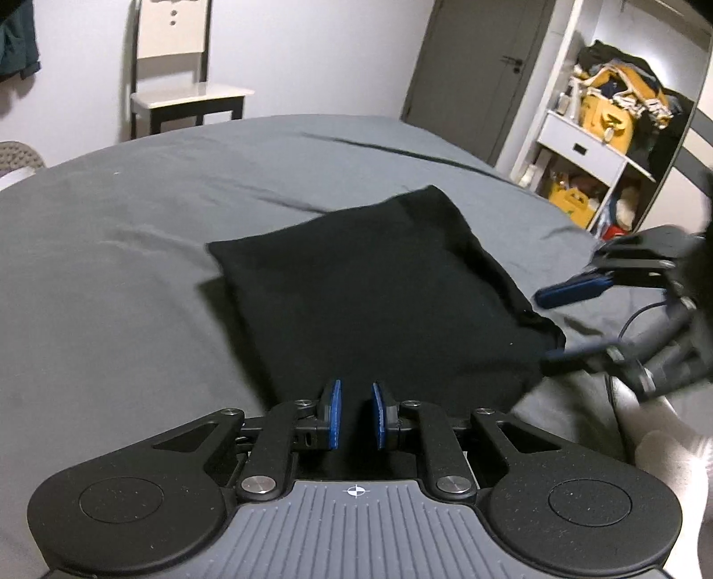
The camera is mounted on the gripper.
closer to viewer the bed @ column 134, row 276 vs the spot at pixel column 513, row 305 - the bed @ column 134, row 276
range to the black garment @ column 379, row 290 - 22.1 cm
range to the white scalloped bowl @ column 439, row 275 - can't see any white scalloped bowl
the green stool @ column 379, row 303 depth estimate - not in the image
